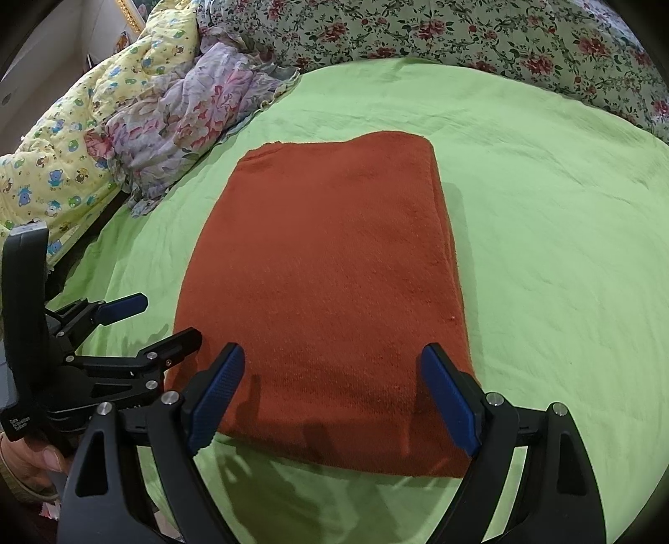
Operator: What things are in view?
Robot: Folded cloth, sheet, patterned bedding, grippers, part of a hand
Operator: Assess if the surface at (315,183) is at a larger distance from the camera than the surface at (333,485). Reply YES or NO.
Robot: YES
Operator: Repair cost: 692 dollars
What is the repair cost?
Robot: The repair cost is 692 dollars.
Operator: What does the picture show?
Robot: A folded rust-red cloth lies on a light green sheet, with black and blue gripper fingers in front of it and patterned bedding behind.
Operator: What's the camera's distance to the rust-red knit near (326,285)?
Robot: About 15.3 cm from the camera.
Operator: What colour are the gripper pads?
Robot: The gripper pads are dark blue.
